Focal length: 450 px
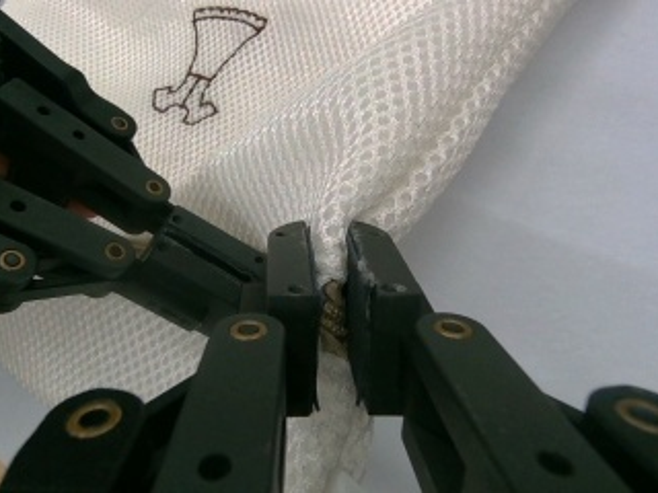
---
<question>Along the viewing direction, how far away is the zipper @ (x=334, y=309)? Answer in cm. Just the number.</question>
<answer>10.3</answer>
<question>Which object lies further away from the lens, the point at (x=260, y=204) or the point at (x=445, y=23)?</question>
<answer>point at (x=260, y=204)</answer>
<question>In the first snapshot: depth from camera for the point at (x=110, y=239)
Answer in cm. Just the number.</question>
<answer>11.2</answer>
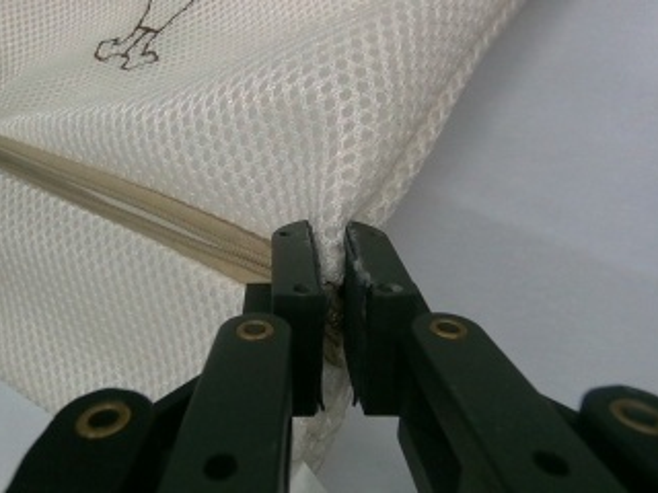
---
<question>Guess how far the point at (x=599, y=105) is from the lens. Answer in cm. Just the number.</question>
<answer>17.1</answer>
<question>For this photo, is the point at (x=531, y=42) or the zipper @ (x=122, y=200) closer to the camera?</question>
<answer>zipper @ (x=122, y=200)</answer>
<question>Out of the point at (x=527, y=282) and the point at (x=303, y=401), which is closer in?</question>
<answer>point at (x=303, y=401)</answer>
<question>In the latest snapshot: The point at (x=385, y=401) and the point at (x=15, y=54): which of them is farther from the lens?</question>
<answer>point at (x=15, y=54)</answer>
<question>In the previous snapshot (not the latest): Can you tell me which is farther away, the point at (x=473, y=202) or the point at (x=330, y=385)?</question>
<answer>point at (x=473, y=202)</answer>
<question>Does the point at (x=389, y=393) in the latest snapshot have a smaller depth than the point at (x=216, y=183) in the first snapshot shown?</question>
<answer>yes</answer>
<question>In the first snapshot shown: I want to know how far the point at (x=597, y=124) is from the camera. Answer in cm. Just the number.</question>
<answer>18.2</answer>
